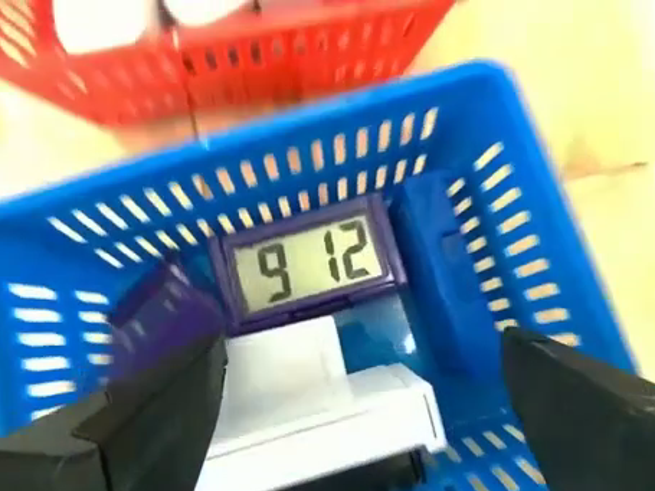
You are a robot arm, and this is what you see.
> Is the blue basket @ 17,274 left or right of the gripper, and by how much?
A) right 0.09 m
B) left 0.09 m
B
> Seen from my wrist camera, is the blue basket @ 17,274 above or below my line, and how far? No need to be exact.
up 0.01 m
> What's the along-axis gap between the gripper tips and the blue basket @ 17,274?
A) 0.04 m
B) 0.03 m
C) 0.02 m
C
